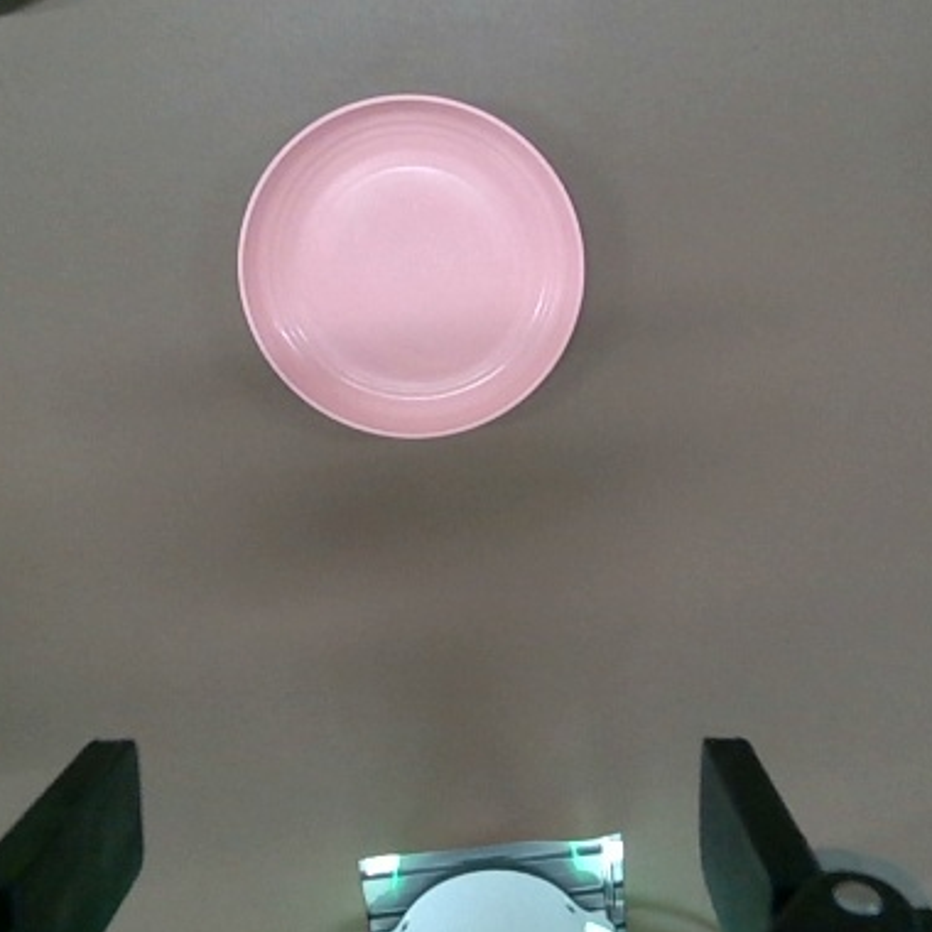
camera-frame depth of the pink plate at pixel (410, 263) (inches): 22.3
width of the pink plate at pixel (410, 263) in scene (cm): 19.9
